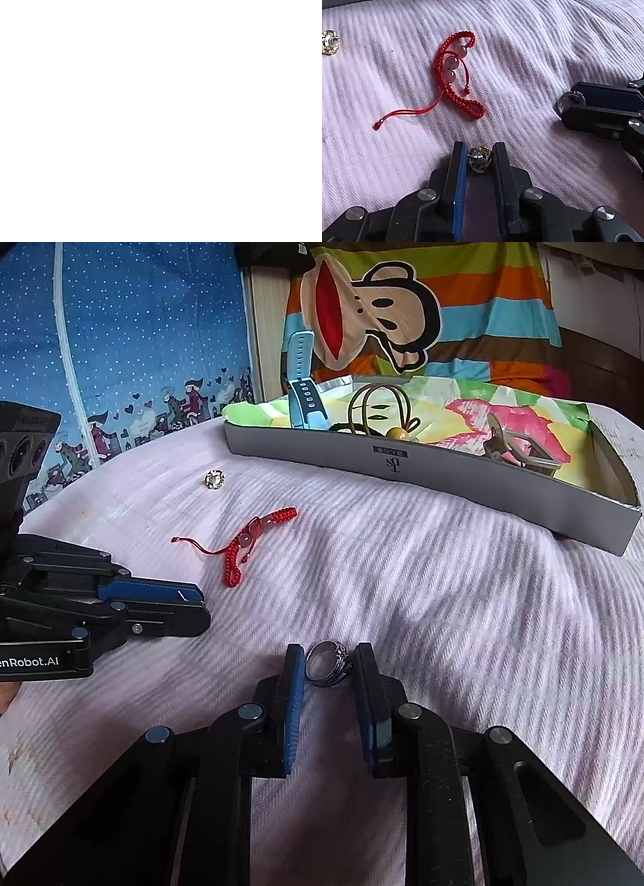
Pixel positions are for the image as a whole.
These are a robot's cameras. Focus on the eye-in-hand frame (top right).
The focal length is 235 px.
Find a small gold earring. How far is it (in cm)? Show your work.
Position in the image: (480, 160)
Endpoints: (480, 145), (480, 173)
Apparent span = 173 - 145 = 28 px
Physical span ≈ 1.3 cm
Distance from the camera = focal length * physical span / apparent span = 235 * 1.3 / 28 = 10.9 cm
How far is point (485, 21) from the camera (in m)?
0.166
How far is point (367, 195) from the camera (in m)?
0.075
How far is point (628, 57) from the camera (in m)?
0.181
